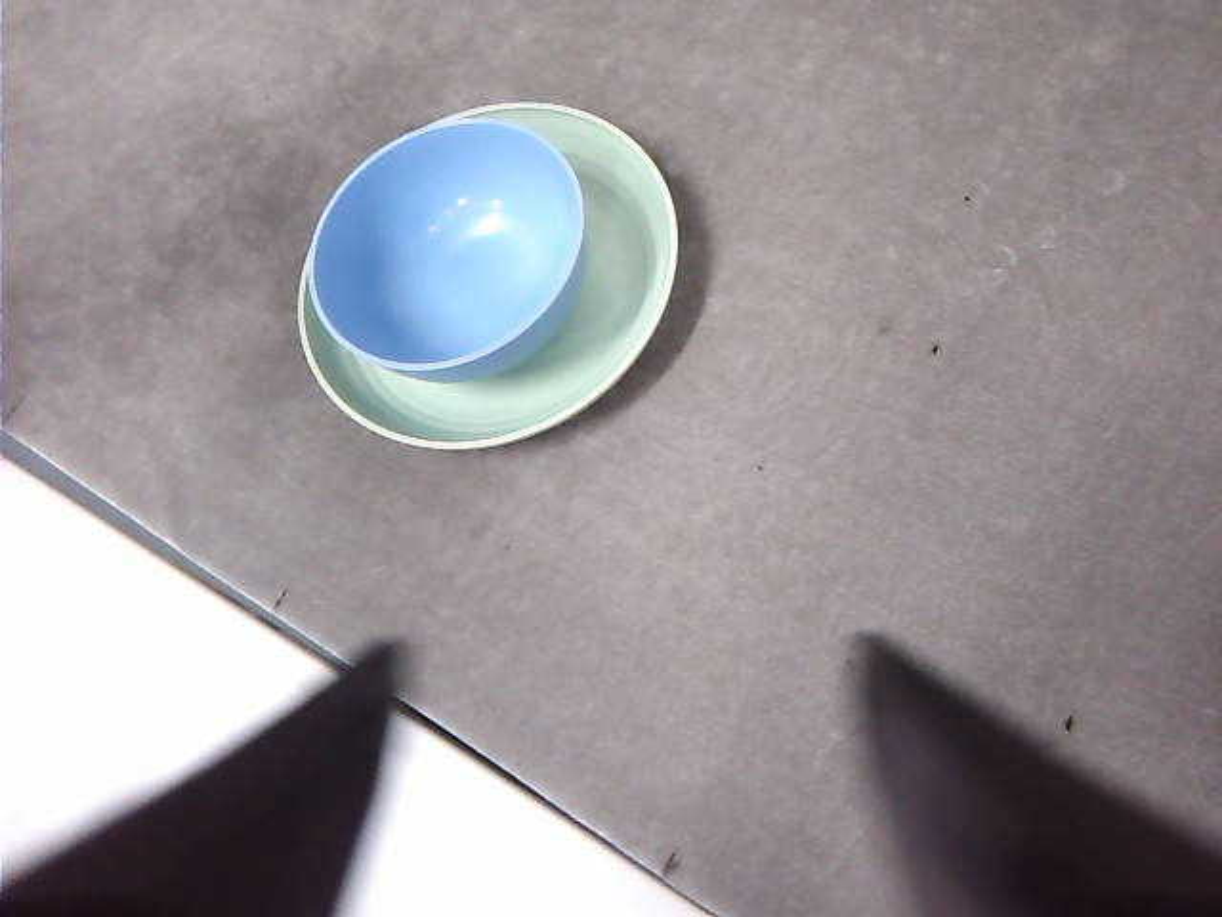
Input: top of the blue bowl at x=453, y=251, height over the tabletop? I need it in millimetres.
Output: 57
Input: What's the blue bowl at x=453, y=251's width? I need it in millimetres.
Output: 128
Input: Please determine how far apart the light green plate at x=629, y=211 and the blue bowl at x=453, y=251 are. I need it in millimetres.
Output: 94
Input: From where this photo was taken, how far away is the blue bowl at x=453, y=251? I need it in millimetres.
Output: 451
